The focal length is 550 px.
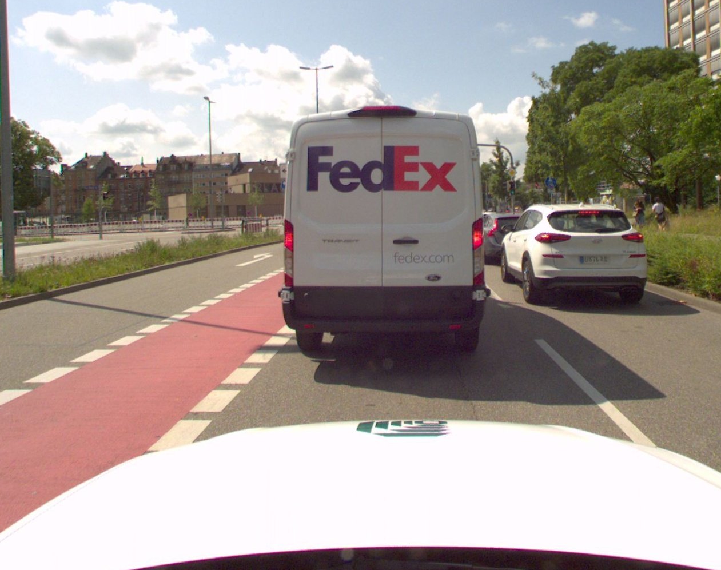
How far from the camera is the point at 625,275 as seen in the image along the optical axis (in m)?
8.27

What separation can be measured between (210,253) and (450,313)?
1528 cm

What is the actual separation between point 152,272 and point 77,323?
21.8ft

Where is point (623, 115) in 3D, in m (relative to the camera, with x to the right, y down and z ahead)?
(14.10, -8.93, 27.95)

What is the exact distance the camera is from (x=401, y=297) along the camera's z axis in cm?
525

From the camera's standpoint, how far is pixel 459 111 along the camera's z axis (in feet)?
16.8

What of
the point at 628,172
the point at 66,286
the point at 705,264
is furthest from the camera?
the point at 628,172

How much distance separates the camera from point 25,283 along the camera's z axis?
1074 centimetres

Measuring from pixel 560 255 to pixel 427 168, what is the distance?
4102 millimetres

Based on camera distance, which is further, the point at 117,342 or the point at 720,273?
the point at 720,273

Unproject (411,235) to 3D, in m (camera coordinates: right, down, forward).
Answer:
(0.49, -0.48, 5.26)

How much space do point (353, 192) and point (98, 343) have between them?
3.70 meters

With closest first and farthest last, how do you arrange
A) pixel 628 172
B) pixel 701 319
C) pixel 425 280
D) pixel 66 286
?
pixel 425 280
pixel 701 319
pixel 66 286
pixel 628 172

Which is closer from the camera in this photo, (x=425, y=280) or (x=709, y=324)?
(x=425, y=280)

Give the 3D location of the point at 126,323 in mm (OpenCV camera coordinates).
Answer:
(-3242, 487, 8115)

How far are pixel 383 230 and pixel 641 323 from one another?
13.9 feet

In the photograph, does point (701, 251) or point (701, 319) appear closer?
point (701, 319)

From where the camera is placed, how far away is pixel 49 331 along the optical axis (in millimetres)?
7661

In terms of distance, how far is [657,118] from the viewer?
26714 millimetres

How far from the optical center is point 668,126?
3145 centimetres

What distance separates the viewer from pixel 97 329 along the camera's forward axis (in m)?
7.73

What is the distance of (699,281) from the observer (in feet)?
29.2

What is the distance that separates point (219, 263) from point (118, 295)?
6247 mm
